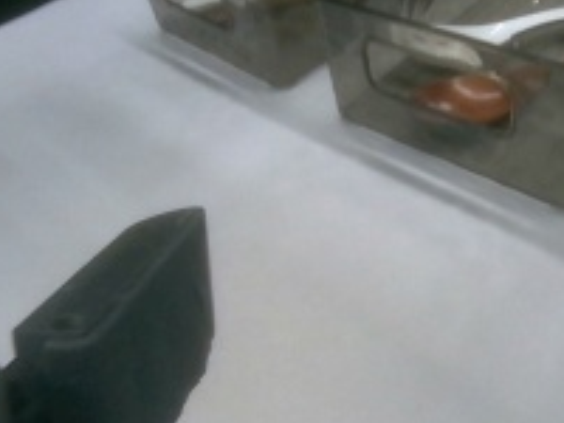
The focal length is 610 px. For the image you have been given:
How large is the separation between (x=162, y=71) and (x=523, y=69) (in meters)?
0.269

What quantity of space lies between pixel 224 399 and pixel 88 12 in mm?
386

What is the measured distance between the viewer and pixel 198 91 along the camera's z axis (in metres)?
0.401

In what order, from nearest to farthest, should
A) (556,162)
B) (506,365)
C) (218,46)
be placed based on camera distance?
1. (506,365)
2. (556,162)
3. (218,46)

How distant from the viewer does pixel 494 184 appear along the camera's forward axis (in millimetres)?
282

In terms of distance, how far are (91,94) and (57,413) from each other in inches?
15.22

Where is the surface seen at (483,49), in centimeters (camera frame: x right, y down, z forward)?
(8.0, -6.5, 23.4)

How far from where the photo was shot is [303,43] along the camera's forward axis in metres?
0.369

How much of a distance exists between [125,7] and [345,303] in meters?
0.358

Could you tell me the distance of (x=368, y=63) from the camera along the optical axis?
294 mm

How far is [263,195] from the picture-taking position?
1.038 ft

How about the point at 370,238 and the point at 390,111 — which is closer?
the point at 370,238

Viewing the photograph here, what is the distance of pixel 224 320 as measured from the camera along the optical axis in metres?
0.267

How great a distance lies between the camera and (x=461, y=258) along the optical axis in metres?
0.257

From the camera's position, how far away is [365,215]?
11.40 inches

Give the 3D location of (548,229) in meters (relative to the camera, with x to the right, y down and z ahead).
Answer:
(0.117, 0.008, 0.255)

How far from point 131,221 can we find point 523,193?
0.642 feet

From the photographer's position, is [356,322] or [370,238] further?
[370,238]

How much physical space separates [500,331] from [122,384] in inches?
7.44

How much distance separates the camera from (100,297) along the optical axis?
74mm

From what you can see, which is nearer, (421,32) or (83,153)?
(421,32)

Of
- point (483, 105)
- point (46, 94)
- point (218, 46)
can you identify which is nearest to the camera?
point (483, 105)

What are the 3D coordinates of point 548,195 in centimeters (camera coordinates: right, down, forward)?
(11.9, -0.7, 26.0)
